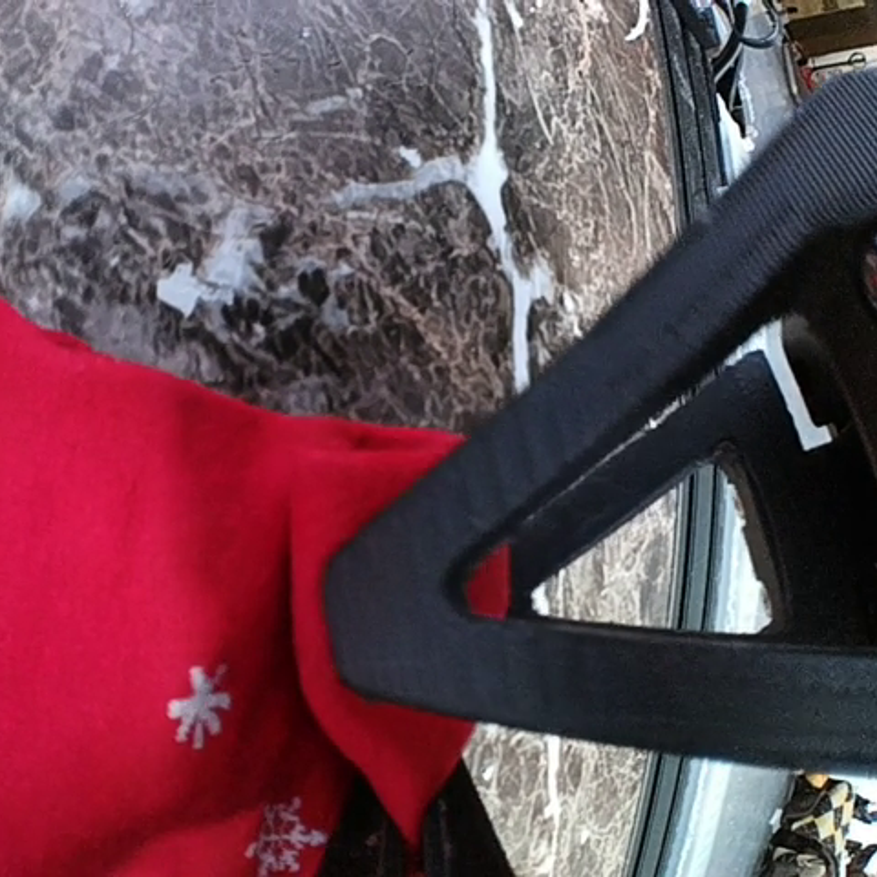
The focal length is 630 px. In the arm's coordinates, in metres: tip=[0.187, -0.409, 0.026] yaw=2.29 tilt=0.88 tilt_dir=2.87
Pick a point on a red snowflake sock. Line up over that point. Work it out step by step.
Red snowflake sock: at (81, 543)
Where the gripper would land: (368, 754)
Offset right in the image ≈ -0.047 m
Offset up in the image ≈ 0.042 m
Image right, in the arm's axes = (cos(yaw), sin(yaw)) = (cos(2.29), sin(2.29)) = (-0.659, 0.752)
Image up, in the arm's axes = (-sin(yaw), cos(yaw)) = (-0.752, -0.659)
Move = offset right × image right + offset up × image up = -0.047 × (-0.659, 0.752) + 0.042 × (-0.752, -0.659) = (-0.001, -0.063) m
Target = tip + move = (0.187, -0.409) + (-0.001, -0.063) = (0.186, -0.472) m
Distance to move = √((-0.001)² + (-0.063)²) = 0.063 m
Lined up before the move (within 0.02 m)? 0.063 ≥ 0.02, so no
